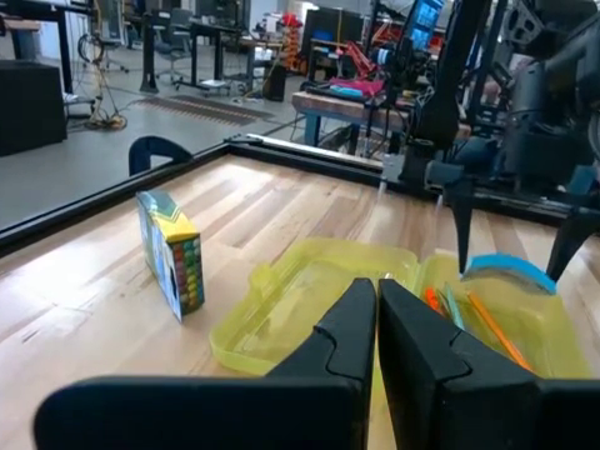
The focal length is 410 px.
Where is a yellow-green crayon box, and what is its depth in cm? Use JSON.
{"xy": [171, 238], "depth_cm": 31.3}
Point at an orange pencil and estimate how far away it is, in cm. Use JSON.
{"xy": [505, 341], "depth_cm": 36.7}
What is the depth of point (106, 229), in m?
0.449
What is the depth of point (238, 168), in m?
0.702
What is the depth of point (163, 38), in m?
4.415
